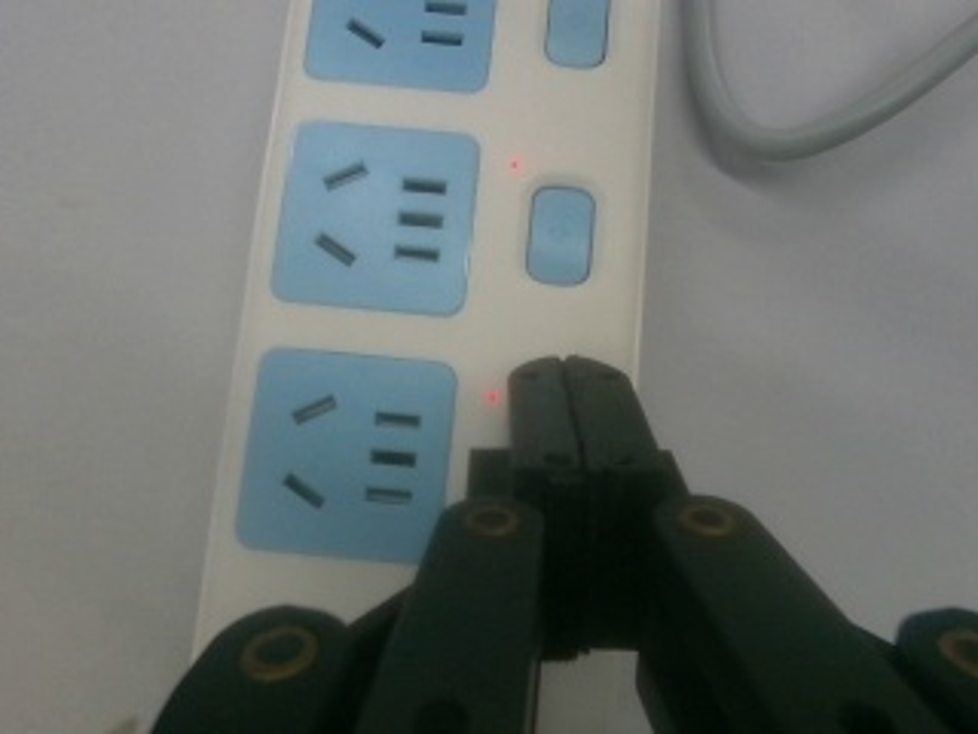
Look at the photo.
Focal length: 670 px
the blue switch at (560, 249) width = 1.1 centimeters
length of the blue switch at (560, 249) = 1.8 centimeters
d(the power strip at (453, 230), the blue switch at (560, 249)) = 1.9 centimeters
